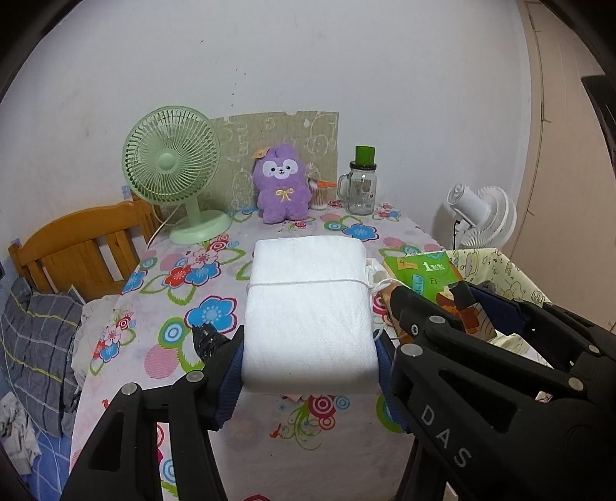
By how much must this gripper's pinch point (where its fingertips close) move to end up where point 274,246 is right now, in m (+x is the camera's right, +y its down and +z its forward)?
(-0.020, -0.048, 0.002)

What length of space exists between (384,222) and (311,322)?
54.2 cm

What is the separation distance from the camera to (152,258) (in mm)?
461

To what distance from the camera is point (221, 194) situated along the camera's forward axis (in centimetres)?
64.2

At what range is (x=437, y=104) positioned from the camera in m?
0.592

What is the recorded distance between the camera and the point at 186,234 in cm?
51.3

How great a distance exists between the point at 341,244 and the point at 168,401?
0.114 meters

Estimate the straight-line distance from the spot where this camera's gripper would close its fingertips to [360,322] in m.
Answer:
0.035

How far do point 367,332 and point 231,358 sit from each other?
0.201 feet

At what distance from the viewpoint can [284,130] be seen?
0.581 meters

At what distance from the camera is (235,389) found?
0.083 meters

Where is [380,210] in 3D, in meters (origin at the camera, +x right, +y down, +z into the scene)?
(0.205, -0.174, 0.662)

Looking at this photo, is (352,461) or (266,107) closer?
(352,461)

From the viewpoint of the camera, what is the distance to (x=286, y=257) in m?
0.127

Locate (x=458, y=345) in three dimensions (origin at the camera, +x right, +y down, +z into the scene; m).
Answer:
(0.048, 0.025, 0.063)

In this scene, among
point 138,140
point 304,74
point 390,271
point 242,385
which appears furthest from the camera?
point 304,74

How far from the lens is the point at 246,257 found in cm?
45.6

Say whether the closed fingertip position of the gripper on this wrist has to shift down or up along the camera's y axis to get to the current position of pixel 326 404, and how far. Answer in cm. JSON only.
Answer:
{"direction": "down", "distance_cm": 10.9}

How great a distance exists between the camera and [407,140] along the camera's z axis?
661mm

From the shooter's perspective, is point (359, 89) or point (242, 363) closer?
point (242, 363)

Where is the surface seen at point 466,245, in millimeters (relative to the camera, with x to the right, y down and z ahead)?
(569, -86, 729)

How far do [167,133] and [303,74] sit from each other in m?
0.410

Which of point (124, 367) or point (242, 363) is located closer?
point (242, 363)

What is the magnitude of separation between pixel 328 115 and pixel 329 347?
26.66 inches

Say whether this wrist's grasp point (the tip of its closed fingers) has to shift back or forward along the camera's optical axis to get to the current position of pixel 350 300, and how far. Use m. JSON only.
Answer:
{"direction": "back", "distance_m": 0.018}

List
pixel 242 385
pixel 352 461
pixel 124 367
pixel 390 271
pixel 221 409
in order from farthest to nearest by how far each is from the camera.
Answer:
pixel 124 367 → pixel 352 461 → pixel 390 271 → pixel 242 385 → pixel 221 409

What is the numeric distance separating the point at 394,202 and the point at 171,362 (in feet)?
2.627
